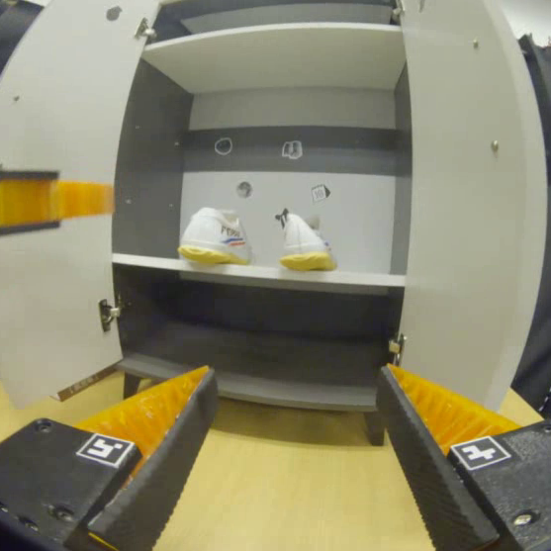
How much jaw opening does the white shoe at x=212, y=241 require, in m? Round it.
about 0.09 metres

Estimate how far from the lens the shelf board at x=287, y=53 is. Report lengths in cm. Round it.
about 48 centimetres

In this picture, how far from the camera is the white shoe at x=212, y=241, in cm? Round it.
about 41 centimetres

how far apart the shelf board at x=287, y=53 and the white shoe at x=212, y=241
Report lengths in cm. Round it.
about 42 centimetres

